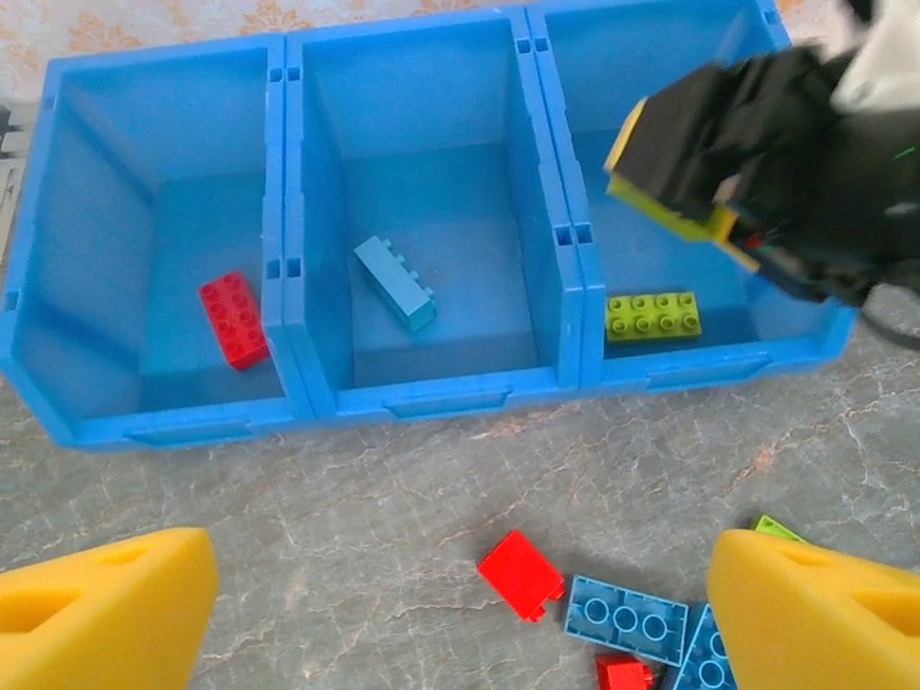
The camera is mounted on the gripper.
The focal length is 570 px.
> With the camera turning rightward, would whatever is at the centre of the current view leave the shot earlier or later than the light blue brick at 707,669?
Earlier.
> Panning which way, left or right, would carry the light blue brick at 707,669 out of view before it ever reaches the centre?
Left.
